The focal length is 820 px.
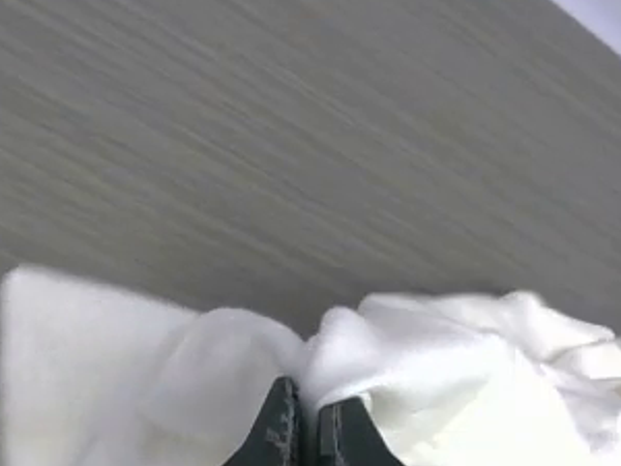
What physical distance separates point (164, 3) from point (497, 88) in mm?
255

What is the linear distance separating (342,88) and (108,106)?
0.516 feet

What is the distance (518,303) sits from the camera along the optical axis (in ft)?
1.755

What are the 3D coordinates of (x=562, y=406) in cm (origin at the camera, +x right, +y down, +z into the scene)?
(11.8, 8.2, 37.2)

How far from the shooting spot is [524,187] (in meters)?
0.597

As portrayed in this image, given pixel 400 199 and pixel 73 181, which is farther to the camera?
pixel 400 199

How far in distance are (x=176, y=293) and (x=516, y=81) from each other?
32.4cm

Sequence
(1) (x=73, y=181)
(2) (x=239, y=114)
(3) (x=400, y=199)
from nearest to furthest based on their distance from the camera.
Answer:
(1) (x=73, y=181) < (2) (x=239, y=114) < (3) (x=400, y=199)

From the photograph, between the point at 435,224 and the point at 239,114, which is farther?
the point at 435,224

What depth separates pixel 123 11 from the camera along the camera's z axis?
0.474m

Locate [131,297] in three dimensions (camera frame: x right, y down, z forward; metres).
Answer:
(-0.094, 0.034, 0.431)

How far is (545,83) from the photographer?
63.6 centimetres

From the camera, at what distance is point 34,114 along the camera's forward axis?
0.432m

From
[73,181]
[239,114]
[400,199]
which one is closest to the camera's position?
[73,181]

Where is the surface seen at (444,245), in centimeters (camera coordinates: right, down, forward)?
(9.0, 0.9, 54.5)

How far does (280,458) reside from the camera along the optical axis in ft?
0.340

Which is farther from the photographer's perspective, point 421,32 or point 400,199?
point 421,32

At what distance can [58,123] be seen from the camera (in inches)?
17.23

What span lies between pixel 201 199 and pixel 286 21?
0.455 ft

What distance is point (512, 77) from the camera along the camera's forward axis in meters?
0.619

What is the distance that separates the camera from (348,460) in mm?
103

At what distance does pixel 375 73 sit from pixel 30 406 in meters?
0.308

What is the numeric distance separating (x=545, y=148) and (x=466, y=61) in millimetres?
90
